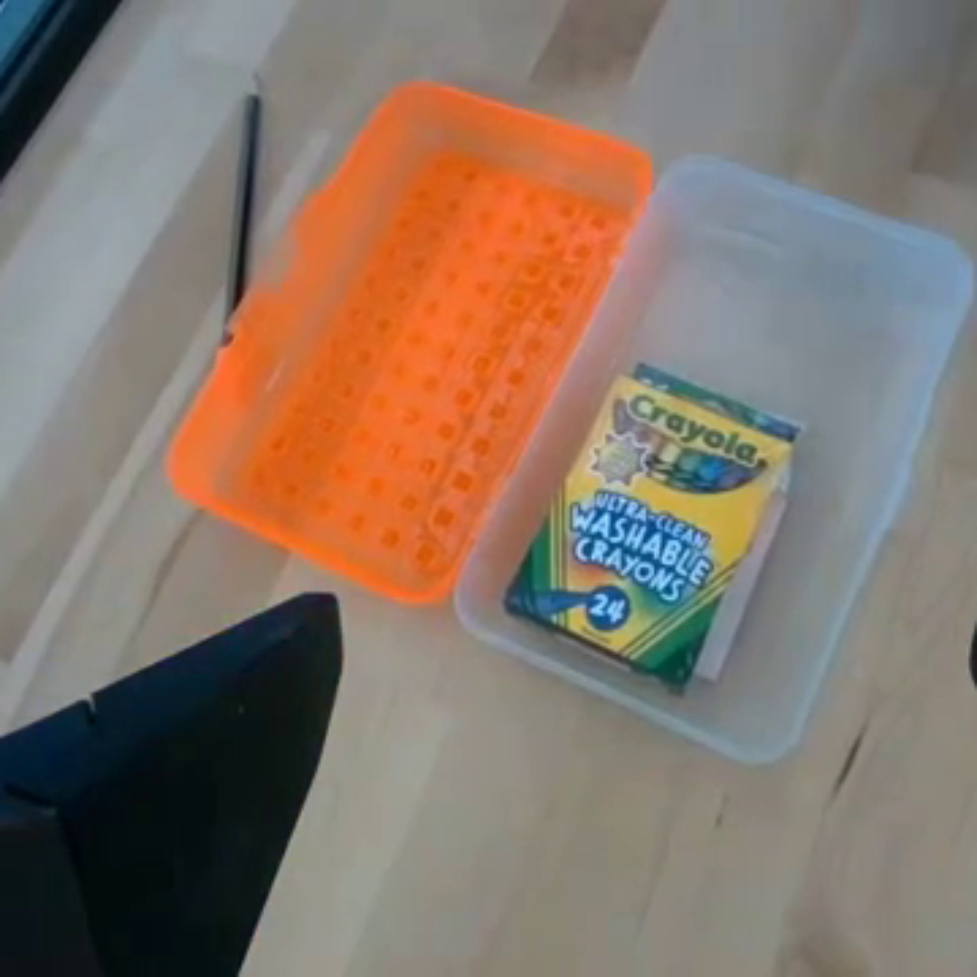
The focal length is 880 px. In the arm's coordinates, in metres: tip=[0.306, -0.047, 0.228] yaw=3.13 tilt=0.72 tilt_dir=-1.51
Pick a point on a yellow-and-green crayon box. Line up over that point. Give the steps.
Yellow-and-green crayon box: at (633, 582)
Going straight down, the gripper lands at: (642, 777)
Offset right in the image ≈ -0.002 m
Offset up in the image ≈ 0.063 m
Image right, in the arm's axes = (cos(yaw), sin(yaw)) = (cos(3.13), sin(3.13)) = (-1.000, 0.012)
Image up, in the arm's axes = (-sin(yaw), cos(yaw)) = (-0.012, -1.000)
Move = offset right × image right + offset up × image up = -0.002 × (-1.000, 0.012) + 0.063 × (-0.012, -1.000) = (0.001, -0.063) m
Goal = tip + move = (0.306, -0.047) + (0.001, -0.063) = (0.307, -0.110) m
Length of the move = √(0.001² + (-0.063)²) = 0.063 m
Lined up before the move (within 0.02 m)? 0.063 ≥ 0.02, so no
